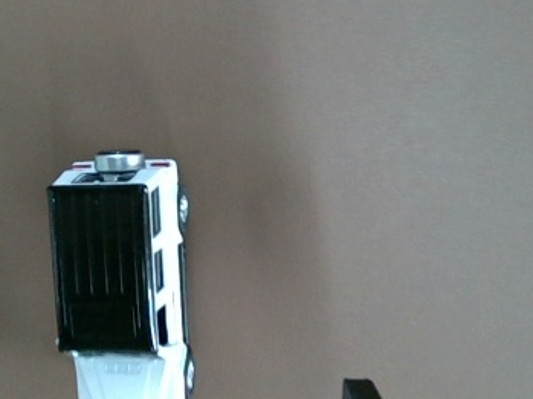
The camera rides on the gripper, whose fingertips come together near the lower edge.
Q: Project the fingertip-to-jeep at pixel 118,289 vector onto the approach axis: how long is it?
A: 3.0 inches.
Q: With respect to the gripper, is the jeep at pixel 118,289 located on the left or on the right?
A: Left.
